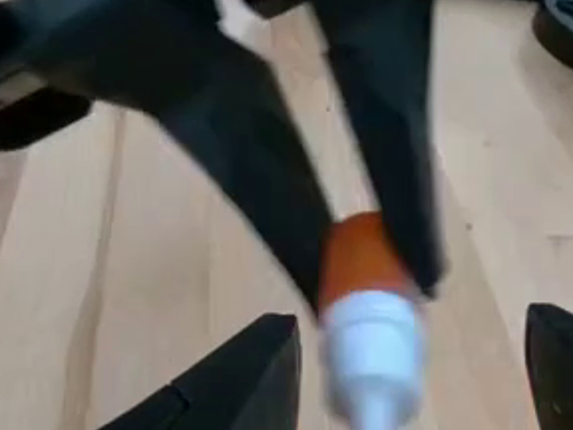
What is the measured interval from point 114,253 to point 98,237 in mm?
13

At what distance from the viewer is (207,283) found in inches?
11.77

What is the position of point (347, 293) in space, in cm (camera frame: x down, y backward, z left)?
(1.3, -10.9, -1.0)

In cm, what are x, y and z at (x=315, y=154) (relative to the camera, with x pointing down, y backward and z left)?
(-3.5, -37.7, -1.8)

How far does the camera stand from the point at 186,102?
0.122 meters

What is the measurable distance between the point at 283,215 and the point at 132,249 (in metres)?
0.202

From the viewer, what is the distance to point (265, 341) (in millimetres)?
88

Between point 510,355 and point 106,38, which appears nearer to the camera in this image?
point 106,38

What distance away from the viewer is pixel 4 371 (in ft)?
0.848

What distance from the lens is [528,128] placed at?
16.68 inches

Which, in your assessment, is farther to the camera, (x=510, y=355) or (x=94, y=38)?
(x=510, y=355)

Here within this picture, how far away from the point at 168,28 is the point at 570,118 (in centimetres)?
39.4

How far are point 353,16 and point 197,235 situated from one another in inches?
8.61

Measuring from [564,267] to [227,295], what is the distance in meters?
0.178

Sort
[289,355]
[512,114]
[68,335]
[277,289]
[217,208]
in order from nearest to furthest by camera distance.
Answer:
[289,355]
[68,335]
[277,289]
[217,208]
[512,114]

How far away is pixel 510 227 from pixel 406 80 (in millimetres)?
261

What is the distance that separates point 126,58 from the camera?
0.393 feet

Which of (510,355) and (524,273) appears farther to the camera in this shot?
(524,273)

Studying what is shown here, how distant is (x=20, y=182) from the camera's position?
33.4 cm

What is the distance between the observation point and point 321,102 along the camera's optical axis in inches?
16.34

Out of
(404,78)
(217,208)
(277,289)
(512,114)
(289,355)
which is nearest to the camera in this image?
(289,355)

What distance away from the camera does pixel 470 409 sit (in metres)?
0.265

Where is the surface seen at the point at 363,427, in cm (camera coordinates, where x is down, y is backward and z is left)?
(3.1, -9.4, -1.1)
